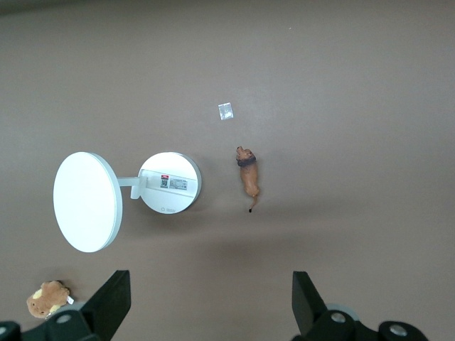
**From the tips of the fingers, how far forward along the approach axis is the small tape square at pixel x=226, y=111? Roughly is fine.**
About 38 centimeters.

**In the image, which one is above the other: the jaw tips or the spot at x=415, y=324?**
The jaw tips.

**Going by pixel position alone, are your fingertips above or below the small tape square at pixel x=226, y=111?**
Below.

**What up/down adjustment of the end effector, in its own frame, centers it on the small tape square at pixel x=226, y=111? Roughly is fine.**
Up: 15 centimeters.

